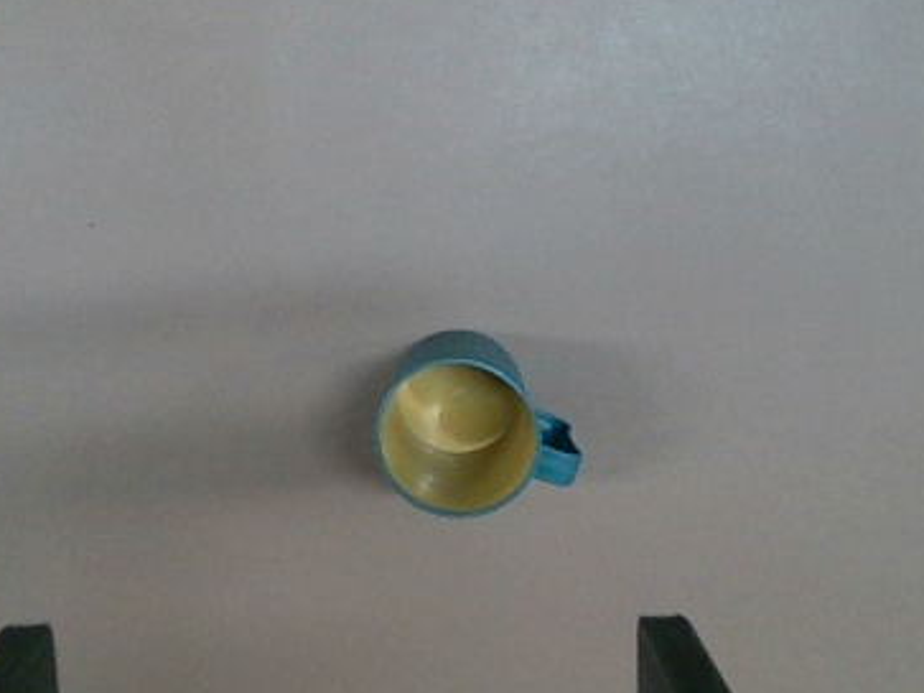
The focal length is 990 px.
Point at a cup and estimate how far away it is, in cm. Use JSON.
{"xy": [459, 434], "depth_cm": 58.9}
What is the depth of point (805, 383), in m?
0.581
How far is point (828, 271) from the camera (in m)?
0.573
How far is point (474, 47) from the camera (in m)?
0.567
